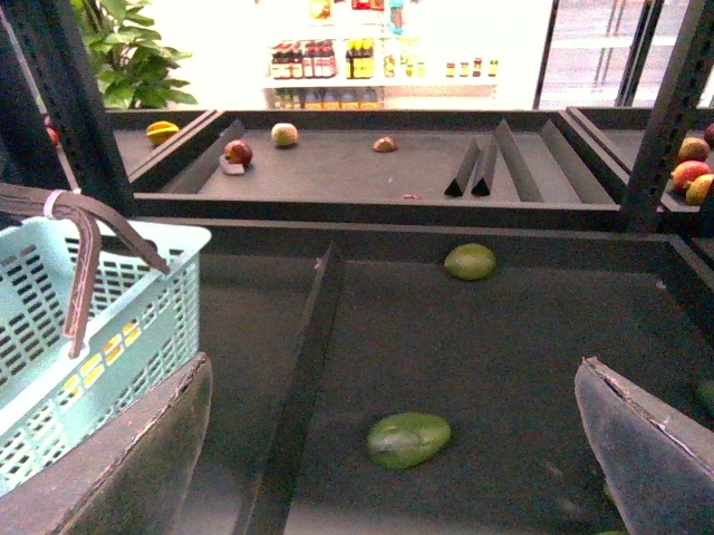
camera proximity pixel (595, 368) vs pixel (652, 136): Pixel (595, 368).
depth diff pixel (679, 387) - pixel (590, 377): 51.5 centimeters.
pixel (528, 488) z distance from camera: 49.5 centimeters.
